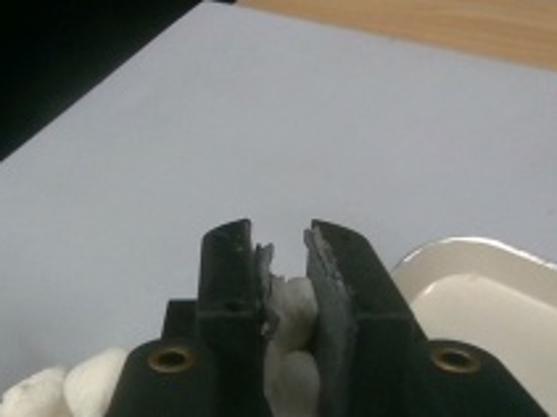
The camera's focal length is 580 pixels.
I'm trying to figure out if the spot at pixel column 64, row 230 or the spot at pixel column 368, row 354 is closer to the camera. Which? spot at pixel column 368, row 354
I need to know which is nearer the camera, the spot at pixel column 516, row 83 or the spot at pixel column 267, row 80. spot at pixel column 516, row 83
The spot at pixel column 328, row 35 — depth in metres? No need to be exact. 0.42
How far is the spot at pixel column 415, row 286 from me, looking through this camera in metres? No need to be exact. 0.26
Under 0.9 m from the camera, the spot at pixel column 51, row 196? Yes.
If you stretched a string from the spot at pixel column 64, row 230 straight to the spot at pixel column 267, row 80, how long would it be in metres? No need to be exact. 0.17
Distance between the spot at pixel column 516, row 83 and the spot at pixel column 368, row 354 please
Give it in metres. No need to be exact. 0.30
